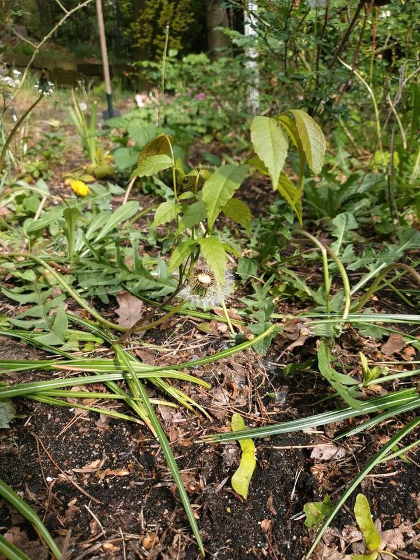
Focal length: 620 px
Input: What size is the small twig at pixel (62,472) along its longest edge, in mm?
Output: 53 mm.
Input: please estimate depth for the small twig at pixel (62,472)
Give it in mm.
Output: 341 mm.
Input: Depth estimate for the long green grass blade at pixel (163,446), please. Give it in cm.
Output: 33.2 cm.
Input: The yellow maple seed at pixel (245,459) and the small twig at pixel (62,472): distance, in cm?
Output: 10.1 cm.
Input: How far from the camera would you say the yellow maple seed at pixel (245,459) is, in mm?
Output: 347 mm.
